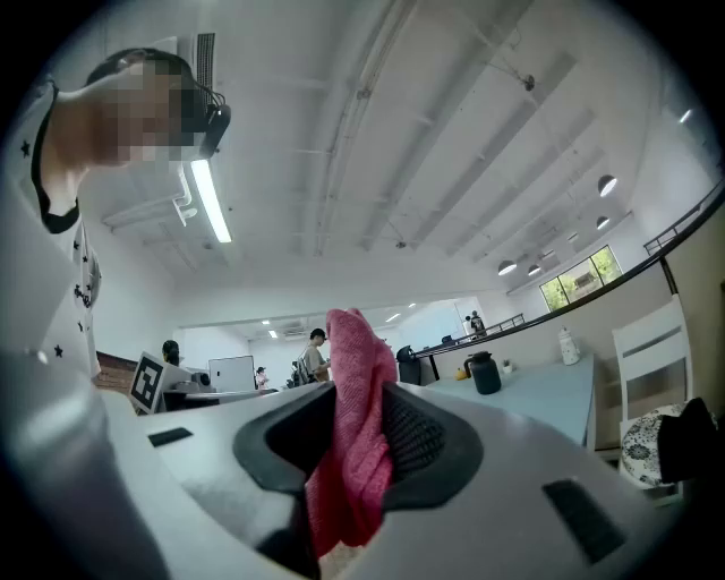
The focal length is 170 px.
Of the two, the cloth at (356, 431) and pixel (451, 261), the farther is pixel (451, 261).
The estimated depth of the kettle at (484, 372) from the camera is 0.70m.
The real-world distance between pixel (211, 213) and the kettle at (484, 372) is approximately 2.64m.
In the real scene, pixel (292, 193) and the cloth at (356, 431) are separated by 2.79m, point to point.
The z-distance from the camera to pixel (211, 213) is 1.37m.
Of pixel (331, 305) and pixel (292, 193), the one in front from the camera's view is pixel (292, 193).
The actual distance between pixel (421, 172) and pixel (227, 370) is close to 5.59m.
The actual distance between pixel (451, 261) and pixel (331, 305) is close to 3.96m.
